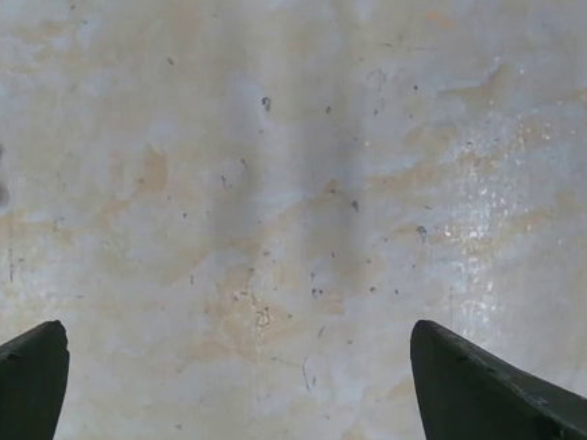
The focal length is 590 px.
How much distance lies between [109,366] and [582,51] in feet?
0.792

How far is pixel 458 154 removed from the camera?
9.63 inches

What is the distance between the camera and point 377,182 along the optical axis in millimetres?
248

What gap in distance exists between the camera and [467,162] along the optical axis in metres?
0.245

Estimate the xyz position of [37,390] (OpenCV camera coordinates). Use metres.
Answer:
(-0.055, 0.037, 0.119)

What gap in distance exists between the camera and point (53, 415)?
0.430ft

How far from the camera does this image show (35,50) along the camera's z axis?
250 mm

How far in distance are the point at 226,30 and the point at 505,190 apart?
13.2 centimetres

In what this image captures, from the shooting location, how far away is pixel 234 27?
0.799ft

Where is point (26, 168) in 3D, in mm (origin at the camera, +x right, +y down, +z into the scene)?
(-121, -23, 257)

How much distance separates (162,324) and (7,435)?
159mm

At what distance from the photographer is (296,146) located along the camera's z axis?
24.8 cm

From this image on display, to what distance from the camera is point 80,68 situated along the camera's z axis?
250 millimetres

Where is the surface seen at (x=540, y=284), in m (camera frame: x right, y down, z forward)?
(0.103, 0.027, 0.249)

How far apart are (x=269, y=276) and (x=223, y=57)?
0.095 m

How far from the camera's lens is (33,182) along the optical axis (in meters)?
0.258

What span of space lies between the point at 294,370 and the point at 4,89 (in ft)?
0.591

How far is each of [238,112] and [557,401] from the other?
0.183 m
